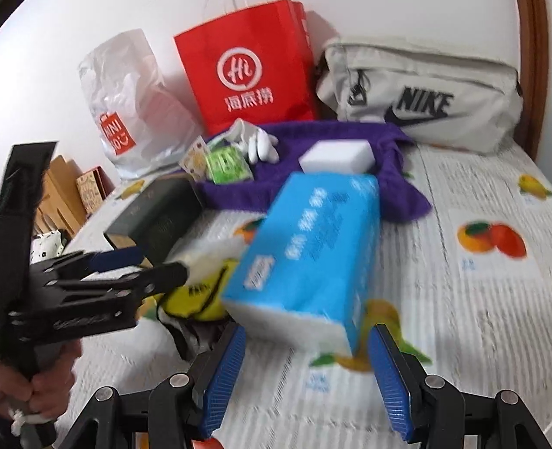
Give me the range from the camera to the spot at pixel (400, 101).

The range from the camera to the spot at pixel (400, 101) is 35.4 cm.

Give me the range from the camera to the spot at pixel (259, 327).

The range from the camera to the spot at pixel (259, 327) is 18.2 cm.

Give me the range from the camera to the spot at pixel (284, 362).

The range from the camera to the spot at pixel (284, 362) is 18.0 cm.

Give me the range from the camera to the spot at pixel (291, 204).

The range from the camera to the spot at pixel (291, 204) is 22.9 cm.

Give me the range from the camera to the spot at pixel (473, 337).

The range from the camera to the spot at pixel (473, 337) is 14.8 cm.

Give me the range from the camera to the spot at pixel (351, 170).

The range from the camera to the spot at pixel (351, 170) is 29.0 cm.

